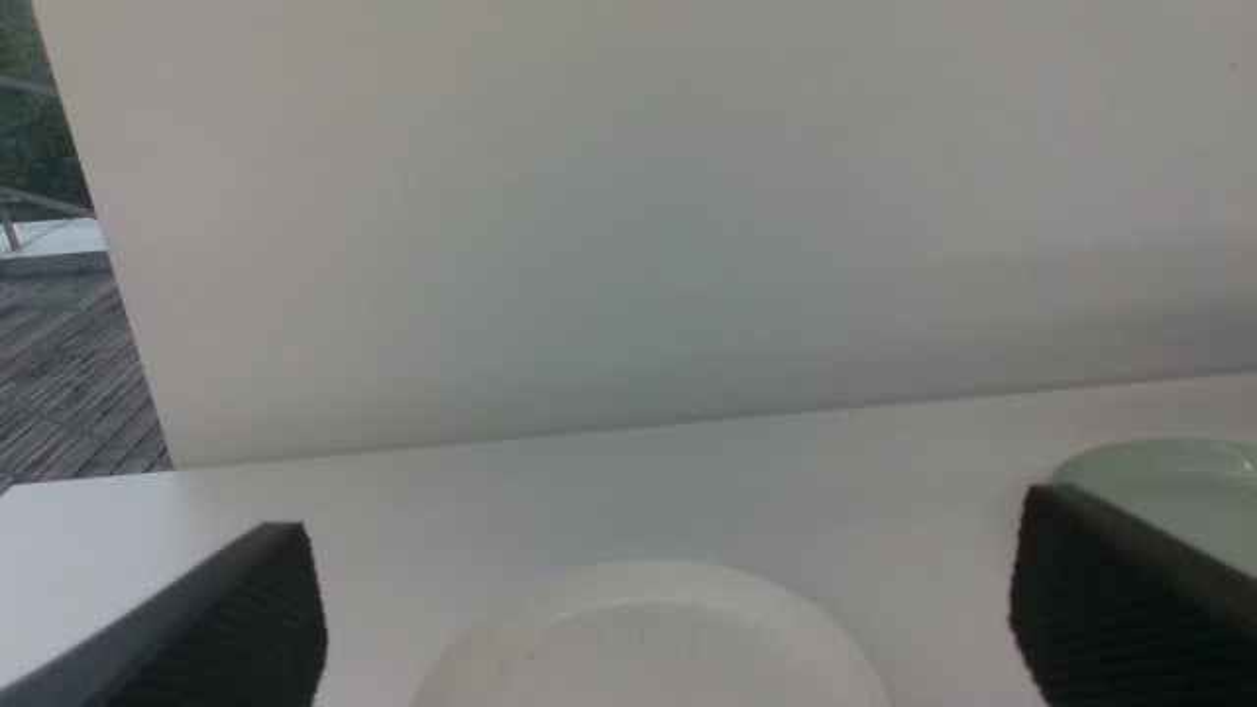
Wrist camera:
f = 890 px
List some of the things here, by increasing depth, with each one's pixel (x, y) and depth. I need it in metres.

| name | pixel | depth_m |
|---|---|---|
| white plate | [647, 633] | 0.410 |
| light green plate | [1202, 493] | 0.494 |

